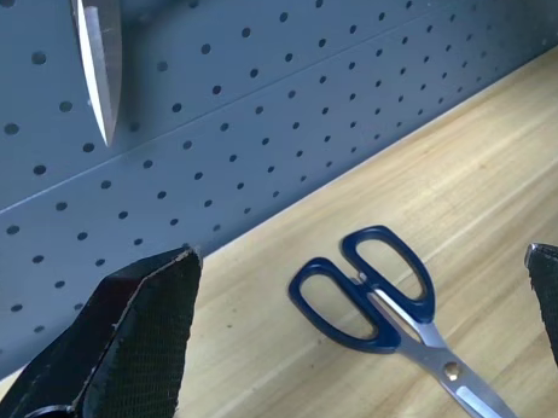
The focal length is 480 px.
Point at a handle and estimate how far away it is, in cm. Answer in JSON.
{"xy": [387, 340], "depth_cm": 27.1}
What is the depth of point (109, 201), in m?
0.262
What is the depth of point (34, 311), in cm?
27.9
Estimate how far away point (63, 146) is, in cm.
22.5
